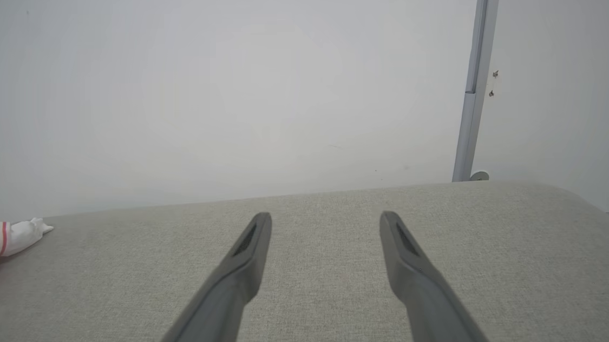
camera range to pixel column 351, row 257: 31 cm
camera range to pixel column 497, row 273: 24 cm
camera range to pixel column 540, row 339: 18 cm
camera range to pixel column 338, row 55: 51 cm
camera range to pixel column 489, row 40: 49 cm
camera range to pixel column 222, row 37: 51 cm
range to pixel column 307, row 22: 50 cm
